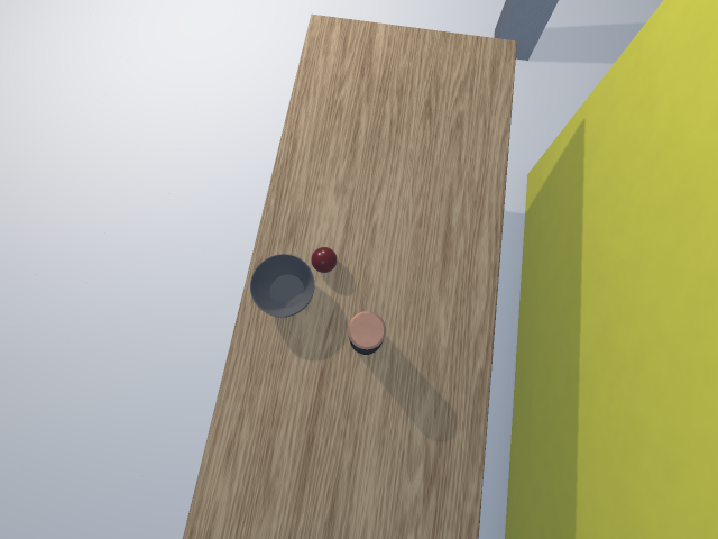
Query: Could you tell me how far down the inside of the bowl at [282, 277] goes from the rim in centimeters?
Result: 5.6cm
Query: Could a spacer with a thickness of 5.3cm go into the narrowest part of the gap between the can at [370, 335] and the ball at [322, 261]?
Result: yes
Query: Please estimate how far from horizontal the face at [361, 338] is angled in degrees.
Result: 2°
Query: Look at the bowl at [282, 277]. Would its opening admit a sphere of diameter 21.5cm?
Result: no
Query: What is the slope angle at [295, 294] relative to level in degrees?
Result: 1°
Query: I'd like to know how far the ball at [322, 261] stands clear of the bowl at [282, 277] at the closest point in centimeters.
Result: 1.5cm
